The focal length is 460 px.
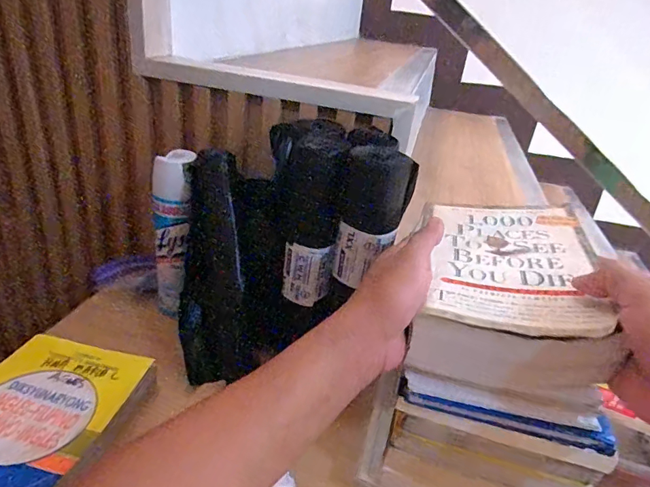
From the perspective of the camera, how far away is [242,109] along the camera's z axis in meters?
0.488

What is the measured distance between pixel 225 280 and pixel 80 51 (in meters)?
0.306

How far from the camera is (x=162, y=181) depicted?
46.8 centimetres

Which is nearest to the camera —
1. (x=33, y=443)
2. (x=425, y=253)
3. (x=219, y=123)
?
(x=425, y=253)

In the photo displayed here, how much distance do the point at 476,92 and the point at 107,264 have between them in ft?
4.799

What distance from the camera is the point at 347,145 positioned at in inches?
17.03

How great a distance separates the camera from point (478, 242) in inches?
15.14

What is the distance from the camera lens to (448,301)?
1.024 ft

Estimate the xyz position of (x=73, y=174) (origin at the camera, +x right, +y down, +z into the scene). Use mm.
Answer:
(-322, -88, 581)

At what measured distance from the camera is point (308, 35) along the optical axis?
1.071 metres

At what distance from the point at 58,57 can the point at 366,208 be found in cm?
39.6

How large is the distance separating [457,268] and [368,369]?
0.116 meters

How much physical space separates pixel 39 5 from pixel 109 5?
0.082 metres

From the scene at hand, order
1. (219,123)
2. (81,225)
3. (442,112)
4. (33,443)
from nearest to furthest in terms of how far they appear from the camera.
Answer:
(33,443), (219,123), (81,225), (442,112)

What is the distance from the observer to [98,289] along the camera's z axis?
554mm

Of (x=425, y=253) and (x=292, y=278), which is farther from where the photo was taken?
(x=292, y=278)

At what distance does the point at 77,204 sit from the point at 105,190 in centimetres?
6.4

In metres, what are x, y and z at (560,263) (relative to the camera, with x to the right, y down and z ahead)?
(0.178, 0.015, 0.348)

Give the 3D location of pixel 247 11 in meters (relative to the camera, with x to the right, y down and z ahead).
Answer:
(-0.122, -0.363, 0.715)

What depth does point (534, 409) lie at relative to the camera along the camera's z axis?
1.027 ft

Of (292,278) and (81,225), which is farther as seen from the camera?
(81,225)

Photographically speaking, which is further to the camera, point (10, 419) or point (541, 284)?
point (10, 419)

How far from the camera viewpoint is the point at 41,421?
370 millimetres
